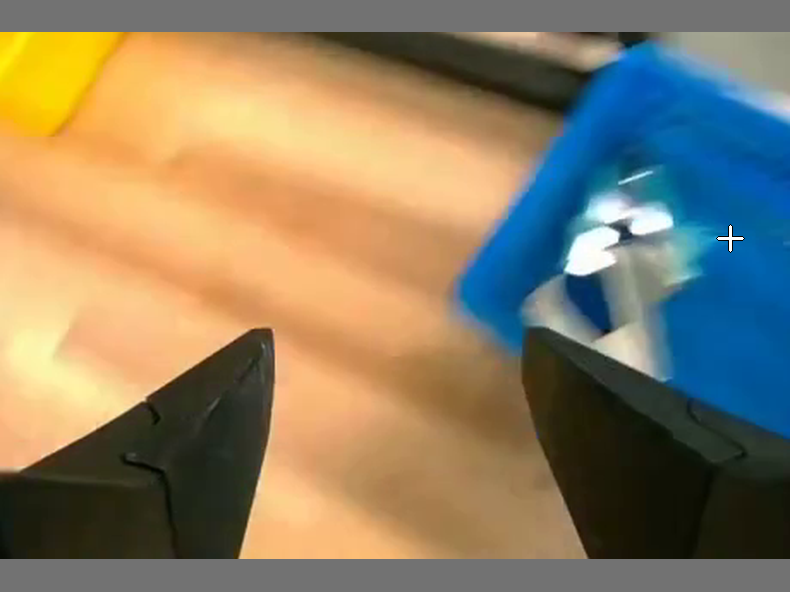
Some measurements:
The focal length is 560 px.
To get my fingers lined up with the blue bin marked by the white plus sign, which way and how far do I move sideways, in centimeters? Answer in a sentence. It comes to 13.8 cm to the right.
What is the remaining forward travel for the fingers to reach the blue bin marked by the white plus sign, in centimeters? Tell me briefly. About 11.1 cm.
